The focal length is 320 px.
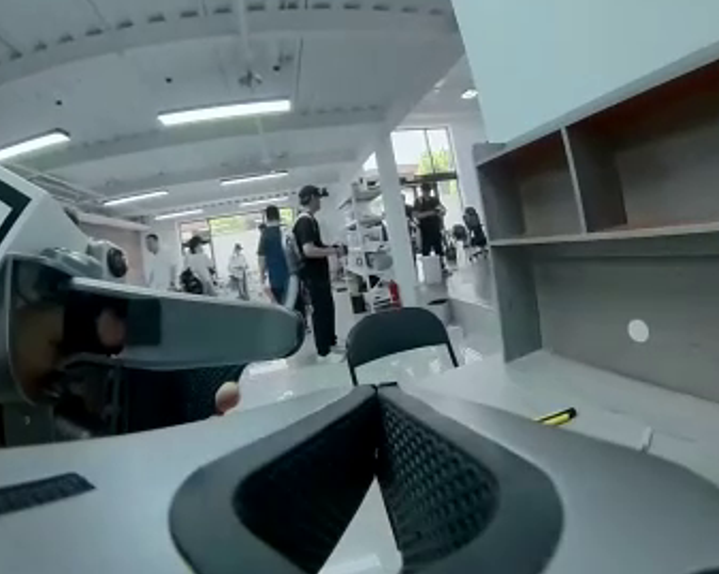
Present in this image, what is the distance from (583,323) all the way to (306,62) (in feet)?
9.885

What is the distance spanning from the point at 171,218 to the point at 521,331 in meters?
4.810

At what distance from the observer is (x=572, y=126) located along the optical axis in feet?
1.545

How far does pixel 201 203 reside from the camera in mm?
4324

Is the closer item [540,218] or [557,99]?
[557,99]

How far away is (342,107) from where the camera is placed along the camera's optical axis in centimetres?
365.2

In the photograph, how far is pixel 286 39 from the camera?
6.945 ft

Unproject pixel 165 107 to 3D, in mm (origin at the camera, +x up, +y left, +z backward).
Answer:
(1813, 2116, -2804)

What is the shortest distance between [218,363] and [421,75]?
11.850 feet

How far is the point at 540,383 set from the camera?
699mm

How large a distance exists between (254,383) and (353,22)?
10.798 feet

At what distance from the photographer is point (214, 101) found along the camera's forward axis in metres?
2.905

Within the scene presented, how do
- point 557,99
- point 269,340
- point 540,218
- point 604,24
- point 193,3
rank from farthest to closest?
point 193,3 → point 540,218 → point 557,99 → point 604,24 → point 269,340

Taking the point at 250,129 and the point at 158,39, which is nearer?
the point at 158,39

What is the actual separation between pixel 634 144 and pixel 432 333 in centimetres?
107.5

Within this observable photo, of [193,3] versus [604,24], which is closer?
[604,24]

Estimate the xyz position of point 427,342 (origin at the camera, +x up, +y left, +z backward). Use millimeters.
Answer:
(-244, -291, -1384)

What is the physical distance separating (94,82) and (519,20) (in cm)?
331.4

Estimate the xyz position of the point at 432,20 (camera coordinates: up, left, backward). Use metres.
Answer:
(2.219, -0.598, -2.077)

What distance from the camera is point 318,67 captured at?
8.622 ft

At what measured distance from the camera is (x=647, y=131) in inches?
16.43

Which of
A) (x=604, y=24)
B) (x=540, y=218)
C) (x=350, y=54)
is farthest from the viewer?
(x=350, y=54)

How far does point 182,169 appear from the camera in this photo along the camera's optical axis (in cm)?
415.2
